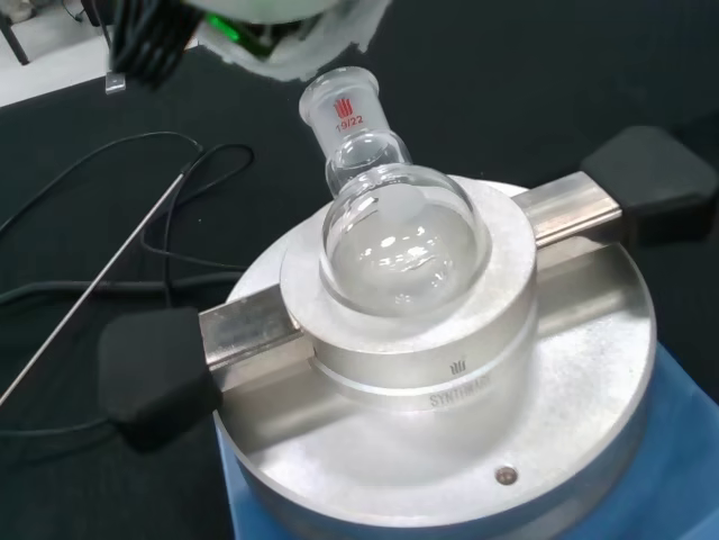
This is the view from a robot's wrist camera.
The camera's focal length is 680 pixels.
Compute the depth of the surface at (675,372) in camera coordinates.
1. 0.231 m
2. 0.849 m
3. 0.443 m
1

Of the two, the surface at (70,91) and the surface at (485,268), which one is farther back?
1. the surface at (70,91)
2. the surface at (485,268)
1

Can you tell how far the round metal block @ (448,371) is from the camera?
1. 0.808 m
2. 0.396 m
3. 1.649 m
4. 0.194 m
4

